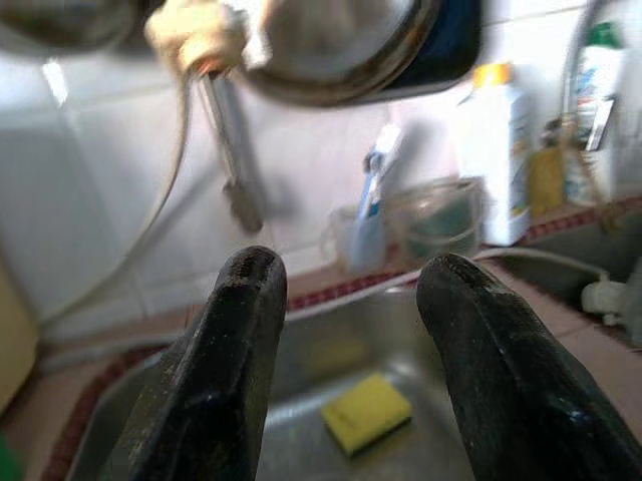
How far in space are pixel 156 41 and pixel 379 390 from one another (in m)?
0.451

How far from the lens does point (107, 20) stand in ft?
1.263

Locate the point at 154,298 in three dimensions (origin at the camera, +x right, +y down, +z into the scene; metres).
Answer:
(-0.226, 0.078, 0.534)

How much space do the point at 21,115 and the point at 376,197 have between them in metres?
0.409

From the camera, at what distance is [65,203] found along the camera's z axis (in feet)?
1.546

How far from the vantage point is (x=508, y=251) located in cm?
52.1

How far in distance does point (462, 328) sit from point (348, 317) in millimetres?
437

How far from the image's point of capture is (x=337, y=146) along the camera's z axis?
0.536m

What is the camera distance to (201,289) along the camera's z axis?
0.546 meters

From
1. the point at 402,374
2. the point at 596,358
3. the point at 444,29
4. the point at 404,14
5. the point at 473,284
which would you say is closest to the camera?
the point at 473,284

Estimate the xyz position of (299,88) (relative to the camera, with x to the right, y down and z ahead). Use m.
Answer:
(-0.029, -0.169, 0.450)

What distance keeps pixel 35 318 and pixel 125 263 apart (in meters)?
0.128

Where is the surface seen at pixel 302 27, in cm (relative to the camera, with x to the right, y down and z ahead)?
(-2.3, -22.1, 41.6)

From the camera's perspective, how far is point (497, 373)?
66mm

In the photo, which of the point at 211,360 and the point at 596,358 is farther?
the point at 596,358

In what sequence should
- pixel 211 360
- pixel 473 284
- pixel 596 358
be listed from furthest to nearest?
pixel 596 358 → pixel 473 284 → pixel 211 360

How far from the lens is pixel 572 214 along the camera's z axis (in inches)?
23.45

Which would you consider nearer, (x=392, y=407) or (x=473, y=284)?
(x=473, y=284)

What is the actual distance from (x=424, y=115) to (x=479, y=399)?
1.754 feet

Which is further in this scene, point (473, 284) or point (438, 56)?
point (438, 56)

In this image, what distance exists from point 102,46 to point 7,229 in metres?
0.240

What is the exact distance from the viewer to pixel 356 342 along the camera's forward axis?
52.7 cm

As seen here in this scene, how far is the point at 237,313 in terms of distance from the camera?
0.069m
